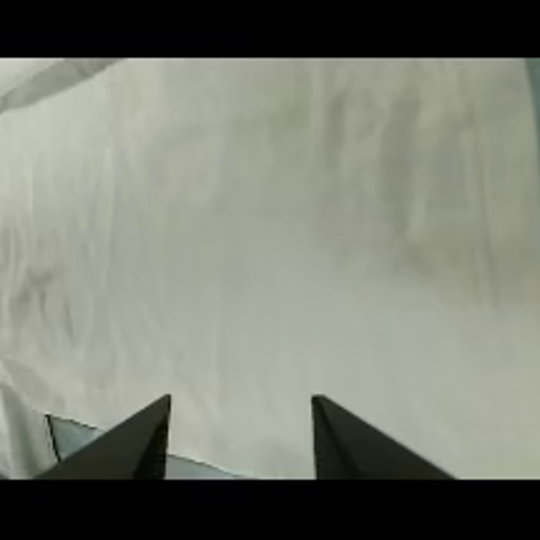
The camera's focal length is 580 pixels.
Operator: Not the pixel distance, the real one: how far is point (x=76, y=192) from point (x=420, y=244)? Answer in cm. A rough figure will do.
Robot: Around 22 cm.
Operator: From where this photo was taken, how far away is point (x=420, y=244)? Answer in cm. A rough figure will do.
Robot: Around 20 cm.
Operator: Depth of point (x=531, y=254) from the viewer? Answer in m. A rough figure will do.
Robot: Around 0.18 m.
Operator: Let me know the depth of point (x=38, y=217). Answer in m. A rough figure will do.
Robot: Around 0.38 m.
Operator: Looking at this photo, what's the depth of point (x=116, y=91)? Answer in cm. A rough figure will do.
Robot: Around 29 cm.
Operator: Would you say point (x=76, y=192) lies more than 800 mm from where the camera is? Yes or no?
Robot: No.
